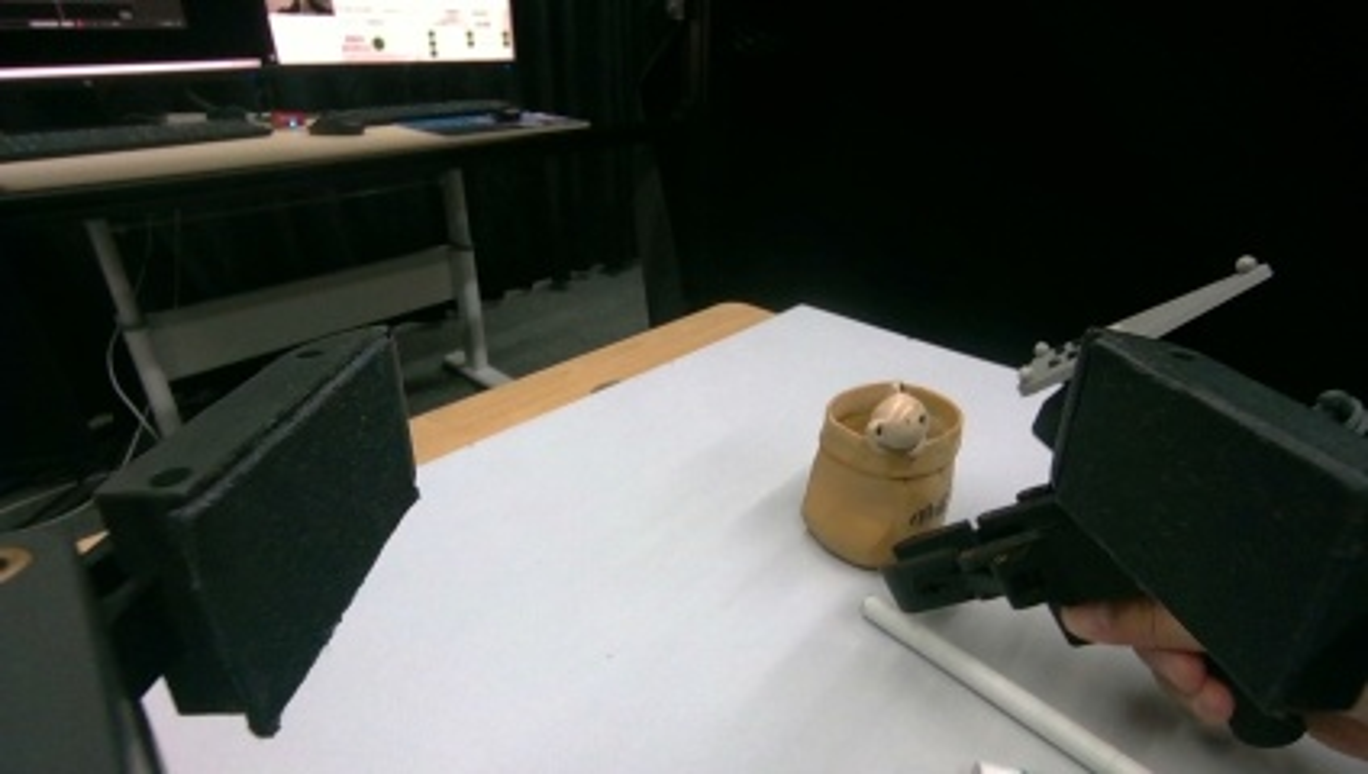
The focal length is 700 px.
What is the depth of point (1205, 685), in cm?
25.5
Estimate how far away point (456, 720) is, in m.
0.29
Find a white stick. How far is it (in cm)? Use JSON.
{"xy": [1037, 717], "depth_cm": 29.5}
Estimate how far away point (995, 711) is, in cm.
30.3
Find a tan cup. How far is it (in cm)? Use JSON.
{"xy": [875, 498], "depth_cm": 36.3}
